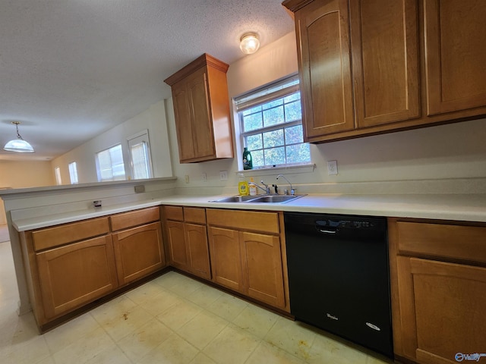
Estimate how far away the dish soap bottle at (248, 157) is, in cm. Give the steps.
Endpoints: (246, 147), (247, 169)
Actual span ≈ 26.2 cm
Span in pixels = √((247 - 246)² + (169 - 147)²) = 22 px
Focal length ≈ 200 px
Distance from the camera = focal length · actual span / span in pixels = 200 · 26.2 / 22 = 238.2 cm
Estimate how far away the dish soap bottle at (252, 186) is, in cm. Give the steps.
Endpoints: (252, 176), (253, 195)
Actual span ≈ 20.6 cm
Span in pixels = √((253 - 252)² + (195 - 176)²) = 19 px
Distance from the camera = focal length · actual span / span in pixels = 200 · 20.6 / 19 = 216.8 cm
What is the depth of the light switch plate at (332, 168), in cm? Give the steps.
Endpoints: (332, 160), (332, 175)
Actual span ≈ 12.7 cm
Span in pixels = 175 - 160 = 15 px
Distance from the camera = focal length · actual span / span in pixels = 200 · 12.7 / 15 = 169.3 cm
